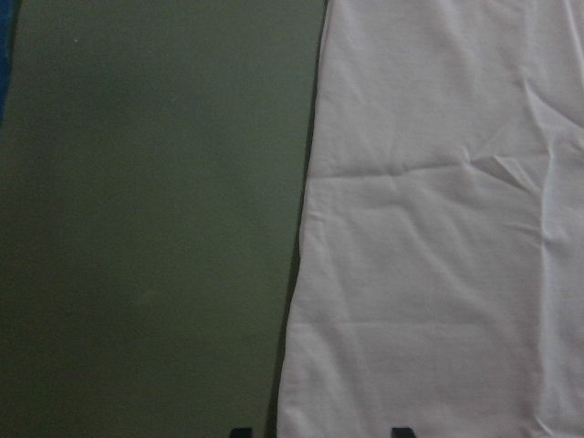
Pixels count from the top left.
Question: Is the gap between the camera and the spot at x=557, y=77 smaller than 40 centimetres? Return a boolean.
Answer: True

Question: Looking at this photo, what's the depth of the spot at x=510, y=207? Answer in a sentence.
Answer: In this image, the depth of the spot at x=510, y=207 is roughly 18.7 centimetres.

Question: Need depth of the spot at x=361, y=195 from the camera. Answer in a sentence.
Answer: The scene depth at the spot at x=361, y=195 is 17.8 centimetres.

